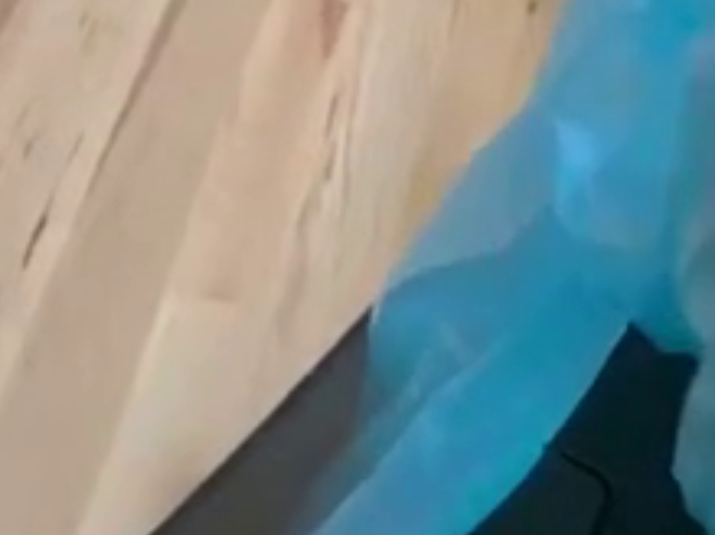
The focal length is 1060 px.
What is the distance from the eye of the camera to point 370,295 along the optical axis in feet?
1.570

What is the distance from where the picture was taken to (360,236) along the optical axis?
489mm

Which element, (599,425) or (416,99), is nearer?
(599,425)

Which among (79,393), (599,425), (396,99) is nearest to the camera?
(599,425)

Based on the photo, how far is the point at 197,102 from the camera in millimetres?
504

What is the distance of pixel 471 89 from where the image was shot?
53.2 centimetres

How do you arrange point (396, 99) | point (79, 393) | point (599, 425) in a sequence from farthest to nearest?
point (396, 99)
point (79, 393)
point (599, 425)

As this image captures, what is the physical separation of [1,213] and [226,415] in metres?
0.123

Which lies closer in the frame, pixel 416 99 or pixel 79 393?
pixel 79 393

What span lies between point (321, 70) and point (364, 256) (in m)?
0.099

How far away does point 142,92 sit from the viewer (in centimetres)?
50.2

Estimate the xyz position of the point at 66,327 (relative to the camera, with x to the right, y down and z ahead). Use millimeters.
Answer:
(-109, 23, 455)

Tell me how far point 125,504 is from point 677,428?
0.377 metres

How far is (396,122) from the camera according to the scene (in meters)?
0.517

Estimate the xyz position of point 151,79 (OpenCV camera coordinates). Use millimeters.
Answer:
(-89, -85, 506)

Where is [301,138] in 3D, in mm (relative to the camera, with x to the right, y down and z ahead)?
(-23, -60, 505)

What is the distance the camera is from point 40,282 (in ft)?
1.511

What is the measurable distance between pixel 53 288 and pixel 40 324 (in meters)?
0.015

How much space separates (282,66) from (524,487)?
465 mm

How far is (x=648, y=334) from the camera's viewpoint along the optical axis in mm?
97

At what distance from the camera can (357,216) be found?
49.3 cm
